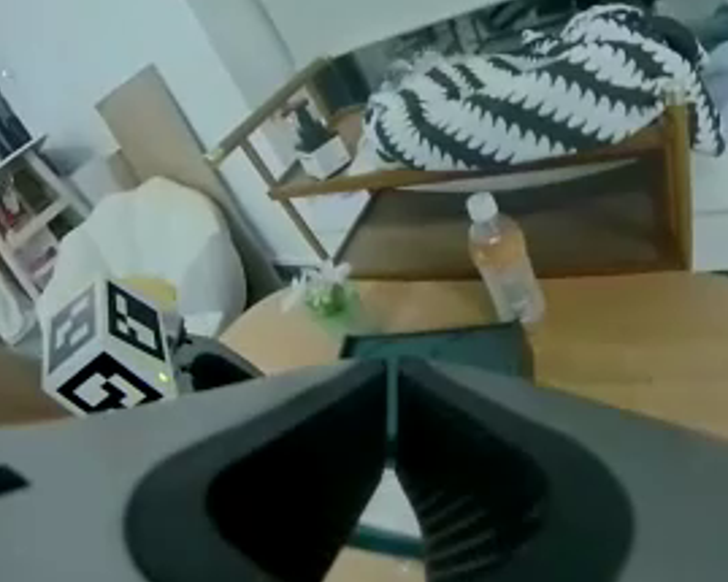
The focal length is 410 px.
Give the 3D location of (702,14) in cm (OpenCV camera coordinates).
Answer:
(96.3, -70.9, 74.8)

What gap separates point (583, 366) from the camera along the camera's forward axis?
0.480 meters

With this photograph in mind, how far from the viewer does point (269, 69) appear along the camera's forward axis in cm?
105.5

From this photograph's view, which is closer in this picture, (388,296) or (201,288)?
(388,296)

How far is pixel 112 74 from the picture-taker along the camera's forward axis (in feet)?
4.191

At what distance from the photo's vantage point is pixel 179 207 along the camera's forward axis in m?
1.453

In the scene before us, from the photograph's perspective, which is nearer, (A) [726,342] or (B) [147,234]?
(A) [726,342]

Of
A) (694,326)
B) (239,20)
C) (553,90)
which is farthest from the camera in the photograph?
(239,20)

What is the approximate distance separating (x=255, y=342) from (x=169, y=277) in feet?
3.022

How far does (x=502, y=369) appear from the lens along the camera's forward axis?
0.461 metres

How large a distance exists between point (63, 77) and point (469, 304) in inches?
79.82

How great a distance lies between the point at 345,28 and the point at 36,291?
1.888 m

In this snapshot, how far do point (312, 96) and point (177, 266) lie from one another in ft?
3.155

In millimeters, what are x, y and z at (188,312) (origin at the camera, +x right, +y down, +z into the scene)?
(-595, 91, 1390)

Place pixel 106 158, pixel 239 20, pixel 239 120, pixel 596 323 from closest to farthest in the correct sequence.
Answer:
pixel 596 323, pixel 239 20, pixel 239 120, pixel 106 158

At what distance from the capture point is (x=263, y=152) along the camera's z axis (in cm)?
115.8

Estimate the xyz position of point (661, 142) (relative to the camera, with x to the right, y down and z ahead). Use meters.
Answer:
(0.326, -0.144, 0.360)

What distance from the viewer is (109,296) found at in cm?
27.7

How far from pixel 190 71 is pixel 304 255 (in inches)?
30.14

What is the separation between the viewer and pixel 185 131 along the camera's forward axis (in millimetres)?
1282

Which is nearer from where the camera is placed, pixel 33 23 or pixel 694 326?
pixel 694 326

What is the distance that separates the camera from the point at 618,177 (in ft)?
2.138

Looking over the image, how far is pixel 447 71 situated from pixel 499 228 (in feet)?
1.028
